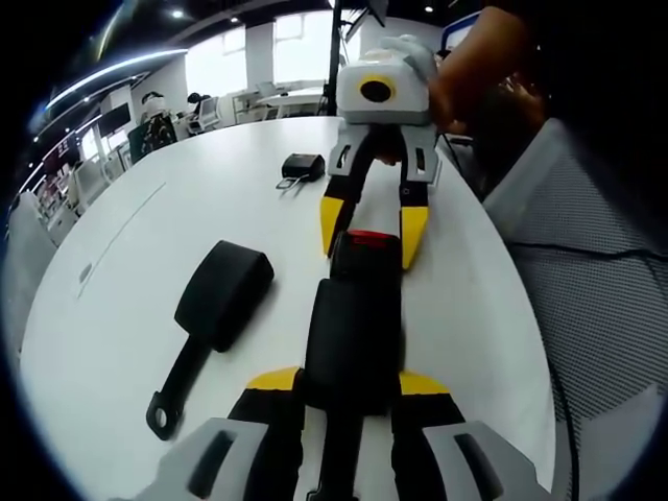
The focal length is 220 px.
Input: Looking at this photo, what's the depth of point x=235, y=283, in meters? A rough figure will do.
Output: 0.13 m.
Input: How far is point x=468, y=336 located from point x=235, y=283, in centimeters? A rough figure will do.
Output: 17 cm.
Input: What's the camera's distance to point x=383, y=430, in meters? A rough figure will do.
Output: 0.10 m.
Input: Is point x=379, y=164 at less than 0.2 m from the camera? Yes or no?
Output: No.
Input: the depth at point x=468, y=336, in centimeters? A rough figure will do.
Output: 14 cm.
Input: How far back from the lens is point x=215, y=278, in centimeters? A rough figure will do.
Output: 13 cm.
